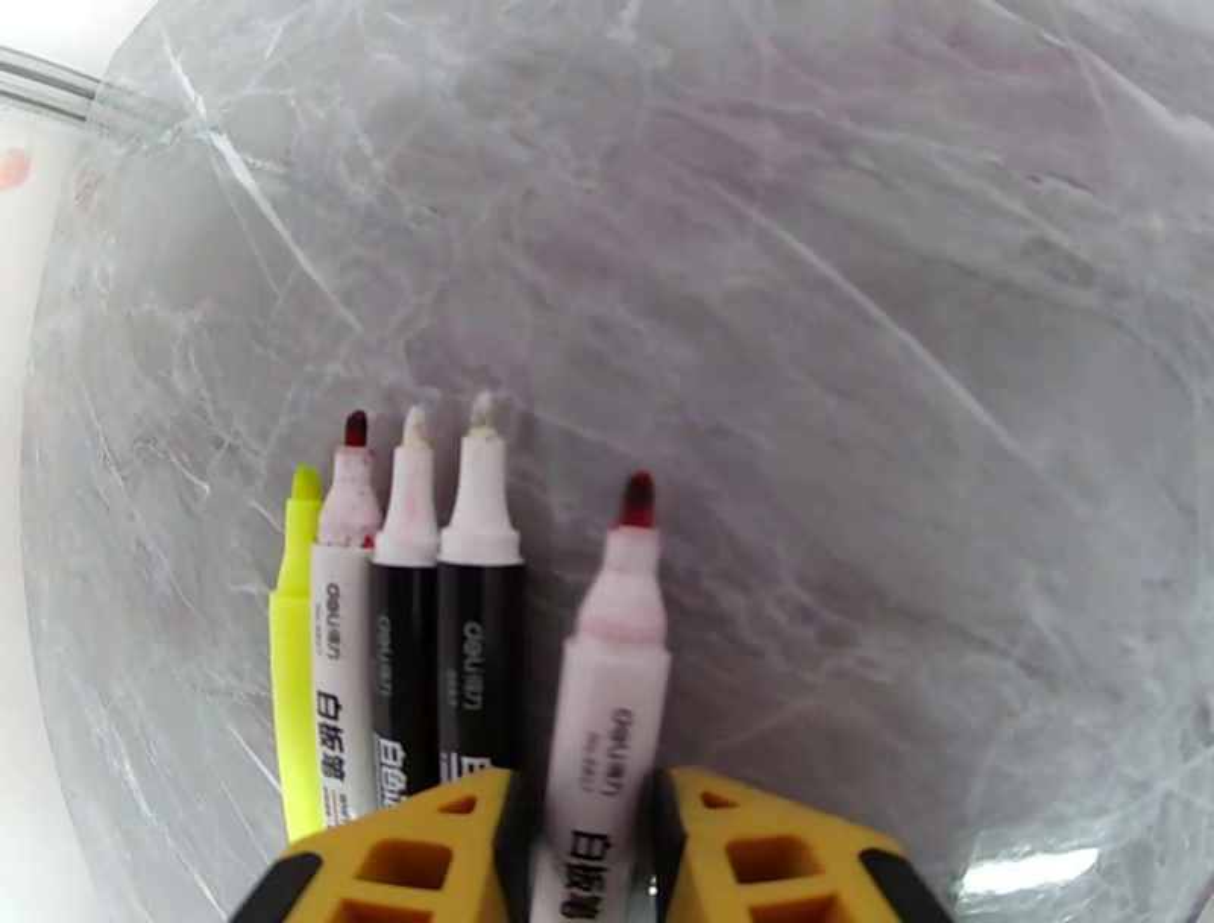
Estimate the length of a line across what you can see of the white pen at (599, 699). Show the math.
True size: about 1.5 cm
Opposite edges: (559, 694), (663, 707)
Size in the image = sqrt((663 - 559)^2 + (707 - 694)^2) = 105 px
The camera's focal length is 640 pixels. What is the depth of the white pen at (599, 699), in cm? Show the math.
Depth = focal length * true size / size in the image = 640 * 1.5 / 105 = 9.1 cm
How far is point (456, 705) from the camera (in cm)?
9.6
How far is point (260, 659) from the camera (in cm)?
13.8
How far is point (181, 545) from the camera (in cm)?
15.5
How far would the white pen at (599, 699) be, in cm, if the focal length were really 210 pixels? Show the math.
Depth = focal length * true size / size in the image = 210 * 1.5 / 105 = 3.0 cm
